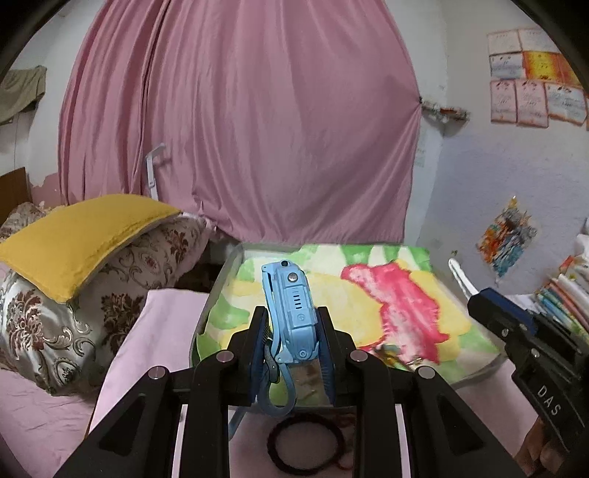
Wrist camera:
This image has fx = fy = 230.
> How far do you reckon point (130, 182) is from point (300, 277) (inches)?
57.6 in
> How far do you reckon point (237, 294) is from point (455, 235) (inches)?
52.9 in
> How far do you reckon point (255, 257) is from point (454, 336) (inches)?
12.4 in
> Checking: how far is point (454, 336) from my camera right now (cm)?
23.0 cm
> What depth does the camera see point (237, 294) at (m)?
0.273 m
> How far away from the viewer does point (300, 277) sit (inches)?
4.2 in
